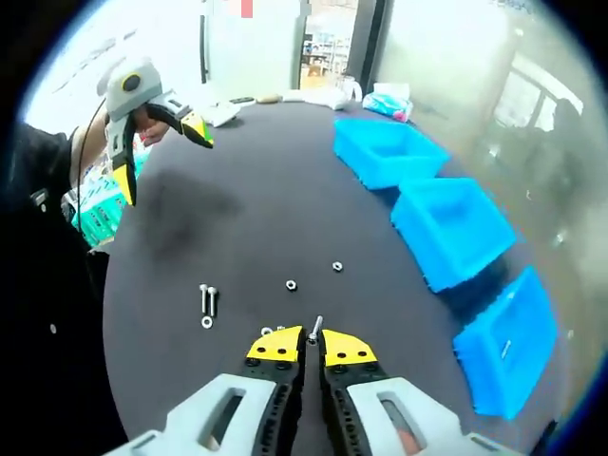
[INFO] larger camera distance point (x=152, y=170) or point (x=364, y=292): point (x=152, y=170)
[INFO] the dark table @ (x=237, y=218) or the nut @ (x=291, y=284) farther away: the dark table
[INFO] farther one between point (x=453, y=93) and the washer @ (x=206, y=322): point (x=453, y=93)
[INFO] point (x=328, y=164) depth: 11 inches
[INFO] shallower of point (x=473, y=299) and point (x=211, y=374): point (x=211, y=374)
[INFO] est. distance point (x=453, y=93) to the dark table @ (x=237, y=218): 22 inches
